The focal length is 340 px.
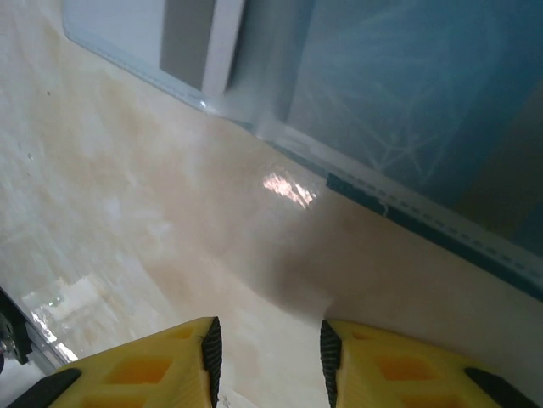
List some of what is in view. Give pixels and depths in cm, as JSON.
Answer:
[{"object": "blue credit card", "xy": [399, 102], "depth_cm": 6.0}]

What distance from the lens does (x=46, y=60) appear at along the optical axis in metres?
0.127

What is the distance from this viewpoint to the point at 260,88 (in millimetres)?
73

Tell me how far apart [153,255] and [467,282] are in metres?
0.106

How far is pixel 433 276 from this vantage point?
0.069m

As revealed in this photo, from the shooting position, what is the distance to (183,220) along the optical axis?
11.1cm

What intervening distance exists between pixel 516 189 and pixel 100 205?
0.142 metres

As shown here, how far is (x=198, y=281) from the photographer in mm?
118

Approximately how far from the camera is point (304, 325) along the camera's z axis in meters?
0.095

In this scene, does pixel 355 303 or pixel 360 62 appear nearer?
pixel 360 62

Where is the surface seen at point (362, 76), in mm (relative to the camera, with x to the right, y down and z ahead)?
(17, -24, 62)

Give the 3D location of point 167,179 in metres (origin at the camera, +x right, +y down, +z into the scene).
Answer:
(-0.034, -0.009, 0.109)

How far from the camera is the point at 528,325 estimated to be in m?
0.062

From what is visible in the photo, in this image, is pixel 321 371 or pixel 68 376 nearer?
pixel 68 376

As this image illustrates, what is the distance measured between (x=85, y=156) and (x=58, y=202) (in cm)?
4.7

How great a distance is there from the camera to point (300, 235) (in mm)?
85

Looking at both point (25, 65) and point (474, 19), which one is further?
point (25, 65)

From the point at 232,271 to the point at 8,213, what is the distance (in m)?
0.198
